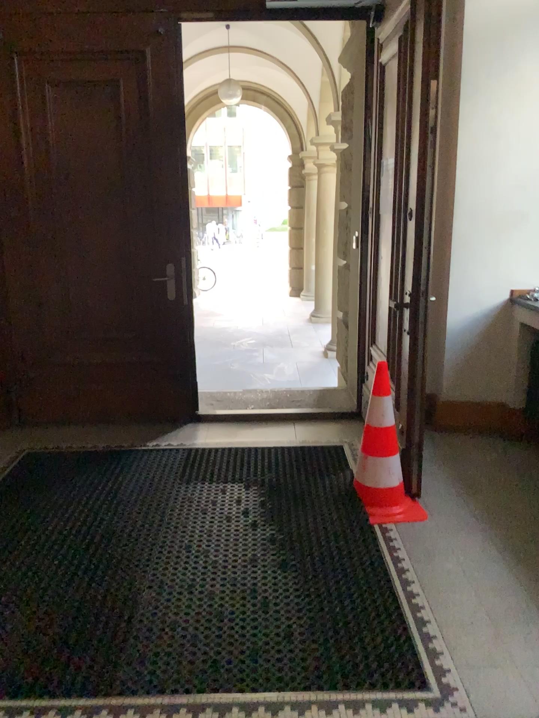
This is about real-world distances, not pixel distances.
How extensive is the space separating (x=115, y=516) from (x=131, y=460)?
699mm

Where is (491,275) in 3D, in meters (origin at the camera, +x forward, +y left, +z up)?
(3.77, -1.41, 0.48)

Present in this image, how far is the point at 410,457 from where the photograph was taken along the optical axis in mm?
3070

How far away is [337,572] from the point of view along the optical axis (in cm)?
248

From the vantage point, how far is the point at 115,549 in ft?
8.73

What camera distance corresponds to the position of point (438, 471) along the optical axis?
339cm

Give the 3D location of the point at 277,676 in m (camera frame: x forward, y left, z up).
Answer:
(1.94, -0.03, -1.05)

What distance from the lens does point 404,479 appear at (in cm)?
308

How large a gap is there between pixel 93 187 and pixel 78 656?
2860 mm

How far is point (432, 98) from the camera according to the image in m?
2.62

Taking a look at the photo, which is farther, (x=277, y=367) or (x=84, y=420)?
(x=277, y=367)

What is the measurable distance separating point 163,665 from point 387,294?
6.45 ft

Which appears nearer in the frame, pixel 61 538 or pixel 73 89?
pixel 61 538

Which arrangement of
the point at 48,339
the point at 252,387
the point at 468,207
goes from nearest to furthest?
the point at 468,207 → the point at 48,339 → the point at 252,387

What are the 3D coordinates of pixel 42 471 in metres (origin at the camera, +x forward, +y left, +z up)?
(3.46, 1.31, -0.69)

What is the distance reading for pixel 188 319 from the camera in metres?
4.23

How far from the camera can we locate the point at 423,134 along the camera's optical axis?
8.73 ft

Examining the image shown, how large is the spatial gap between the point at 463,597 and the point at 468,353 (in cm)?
195

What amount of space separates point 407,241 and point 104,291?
2.15 meters

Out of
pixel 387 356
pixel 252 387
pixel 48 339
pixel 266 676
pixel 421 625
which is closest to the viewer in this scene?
pixel 266 676

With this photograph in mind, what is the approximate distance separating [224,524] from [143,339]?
5.52ft

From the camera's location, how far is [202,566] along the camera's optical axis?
254 centimetres

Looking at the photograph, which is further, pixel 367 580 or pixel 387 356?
pixel 387 356
